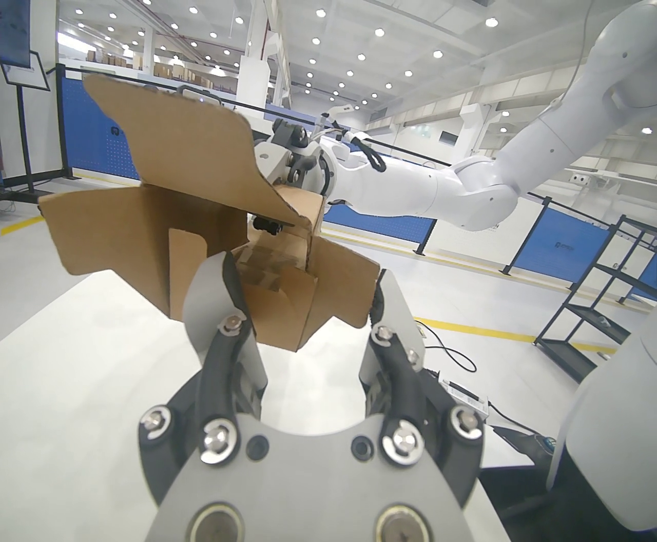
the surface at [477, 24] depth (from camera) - 346 cm
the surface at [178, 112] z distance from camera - 7 cm
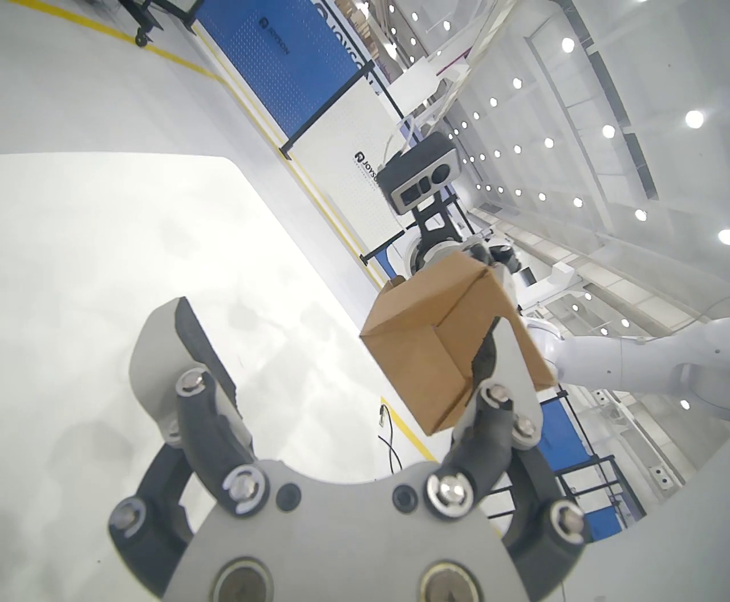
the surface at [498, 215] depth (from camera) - 614 cm
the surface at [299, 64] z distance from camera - 248 cm
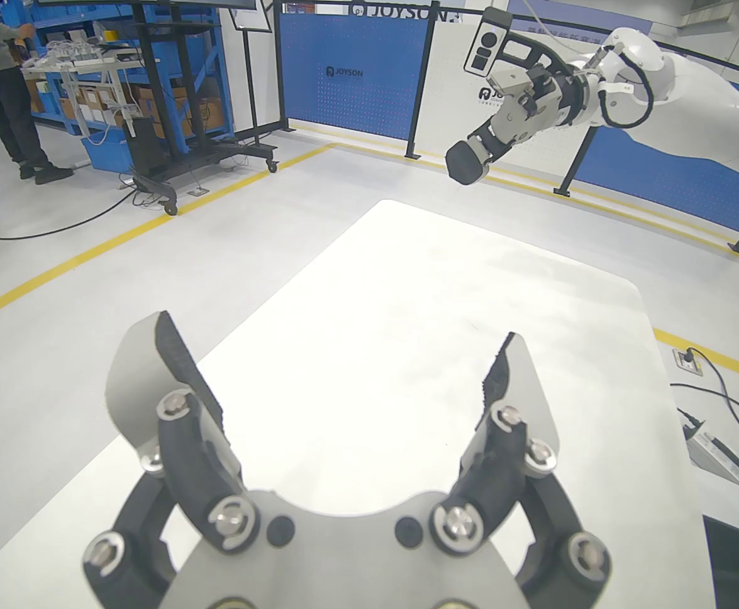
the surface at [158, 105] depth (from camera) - 183 cm
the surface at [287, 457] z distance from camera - 28 cm
